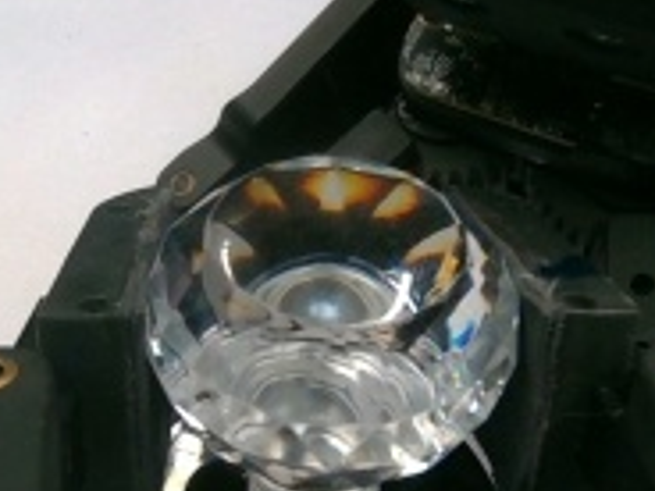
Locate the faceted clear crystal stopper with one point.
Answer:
[332,332]

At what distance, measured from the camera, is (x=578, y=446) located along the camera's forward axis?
0.081m

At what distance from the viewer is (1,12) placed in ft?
1.396

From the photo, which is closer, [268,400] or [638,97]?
[268,400]

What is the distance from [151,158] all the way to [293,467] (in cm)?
27.4

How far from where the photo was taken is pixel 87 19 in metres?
0.418

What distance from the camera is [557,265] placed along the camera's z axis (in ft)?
0.285

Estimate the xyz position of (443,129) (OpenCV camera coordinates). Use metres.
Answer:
(0.019, -0.019, 0.132)

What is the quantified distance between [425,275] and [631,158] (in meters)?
0.050

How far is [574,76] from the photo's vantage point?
12.3 centimetres

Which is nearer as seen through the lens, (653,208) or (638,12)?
(638,12)

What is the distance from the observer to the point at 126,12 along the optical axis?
0.422 m

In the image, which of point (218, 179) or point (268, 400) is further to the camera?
point (218, 179)

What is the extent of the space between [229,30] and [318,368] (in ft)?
1.188

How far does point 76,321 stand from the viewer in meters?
0.074

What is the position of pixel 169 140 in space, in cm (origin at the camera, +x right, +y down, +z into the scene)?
(-7.0, -4.6, 33.9)

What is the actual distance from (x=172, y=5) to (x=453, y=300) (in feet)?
1.274

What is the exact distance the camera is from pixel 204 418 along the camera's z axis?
0.073 meters
